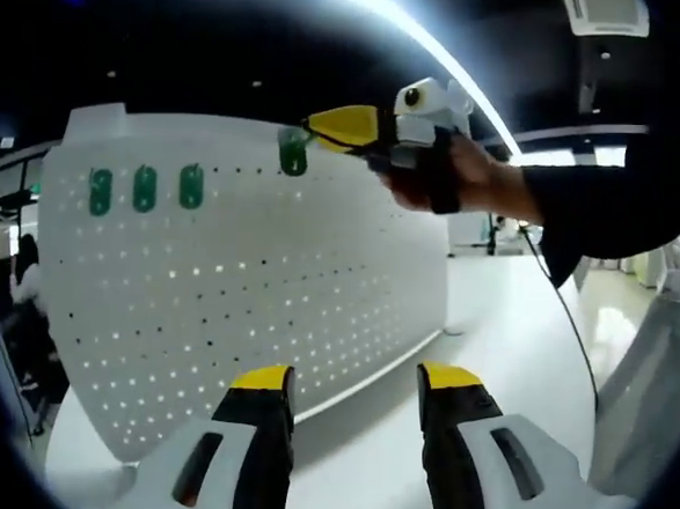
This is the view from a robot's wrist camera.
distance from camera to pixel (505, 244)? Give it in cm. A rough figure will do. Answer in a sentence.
The distance between the lens and pixel (505, 244) is 277 cm.
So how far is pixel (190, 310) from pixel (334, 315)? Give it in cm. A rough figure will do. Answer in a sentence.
The distance from pixel (190, 310) to pixel (334, 315) is 19 cm.
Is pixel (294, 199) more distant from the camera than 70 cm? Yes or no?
No.
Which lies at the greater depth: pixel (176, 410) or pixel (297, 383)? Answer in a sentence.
Checking pixel (176, 410) against pixel (297, 383), the farther from the camera turns out to be pixel (297, 383).
